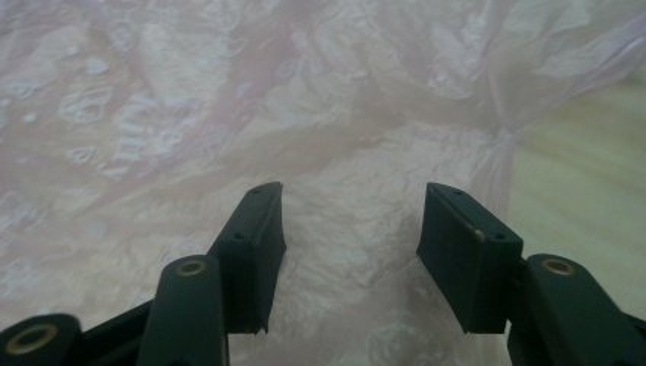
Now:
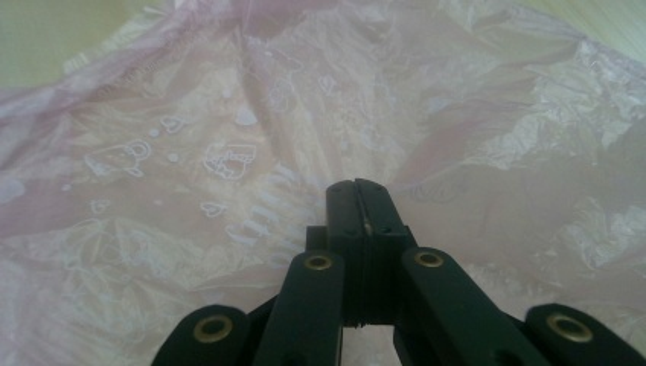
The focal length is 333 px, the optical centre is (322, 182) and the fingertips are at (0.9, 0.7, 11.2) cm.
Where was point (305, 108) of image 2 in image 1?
[152, 39]
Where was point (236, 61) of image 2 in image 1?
[74, 18]
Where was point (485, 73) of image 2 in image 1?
out of view
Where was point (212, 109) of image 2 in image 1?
[60, 67]
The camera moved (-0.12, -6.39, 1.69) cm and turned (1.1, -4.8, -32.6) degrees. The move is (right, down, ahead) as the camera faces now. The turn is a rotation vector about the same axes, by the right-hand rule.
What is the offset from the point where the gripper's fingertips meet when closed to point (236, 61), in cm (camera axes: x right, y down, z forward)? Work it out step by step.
In image 1: (74, 18)
Lens distortion: small
Corrected for the turn = (74, 18) rotated by (-1.1, 4.8, 32.6) degrees = (232, -62)
Parallax in y = -62 − 61 = -123 px
Pixels from centre = -62 − 182 = -244 px
Depth = (focal length × move down − pixels from centre × move ahead) / parallax = (333 × (-6.39) − (-244) × 1.69) / (-123) = (-2127.87 − (-412.36)) / (-123) = -1715.51 / (-123) = 13.9 cm
Right of the camera = (x − centre x) × depth / focal length = (236 − 322) × 13.9 / 333 = -3.6 cm
Down from the camera = (y − centre y) × depth / focal length = (61 − 182) × 13.9 / 333 = -5.1 cm
Offset = (right, down, depth) − fingertips = (-3.6, -5.1, 13.9) − (0.9, 0.7, 11.2) = (-4.5, -5.8, 2.7) cm
If I closed now, would that point be between the fingertips? no
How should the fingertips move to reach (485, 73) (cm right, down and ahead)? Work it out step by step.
In image 1: out of view, so can't triangulate
Estimated depth ≈ 16.1 cm
Right of the camera = (x − centre x) × depth / focal length = (485 − 322) × 16.1 / 333 = 7.9 cm
Down from the camera = (y − centre y) × depth / focal length = (73 − 182) × 16.1 / 333 = -5.3 cm
Offset = (right, down, depth) − fingertips = (7.9, -5.3, 16.1) − (0.9, 0.7, 11.2) = (7.0, -6.0, 4.9) cm
If I closed now, would that point be between the fingertips? no
